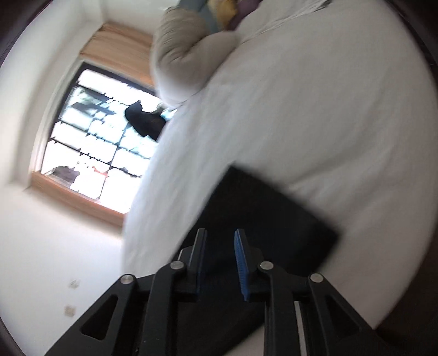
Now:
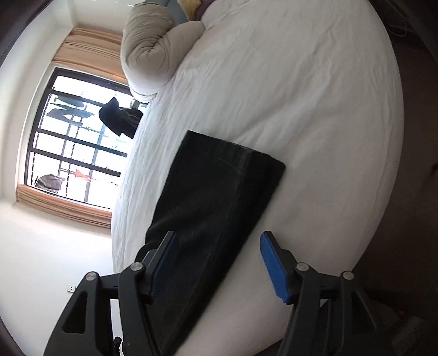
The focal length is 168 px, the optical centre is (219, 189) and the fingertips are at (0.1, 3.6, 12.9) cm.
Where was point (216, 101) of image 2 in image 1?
[263, 129]
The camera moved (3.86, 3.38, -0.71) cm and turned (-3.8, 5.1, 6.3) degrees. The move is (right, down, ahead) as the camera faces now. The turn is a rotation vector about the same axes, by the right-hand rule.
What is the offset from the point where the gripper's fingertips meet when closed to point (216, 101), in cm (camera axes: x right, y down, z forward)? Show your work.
In image 1: (263, 129)
Lens distortion: too large to triangulate
Depth by eye: about 24.6 cm
Right of the camera: about -0.4 cm
Down from the camera: about -14.3 cm
From the fingertips = (right, down, depth) - fingertips = (-0.4, -14.3, 24.6) - (0.1, 3.6, 12.9) = (-0.5, -17.9, 11.7) cm
Between the fingers? no
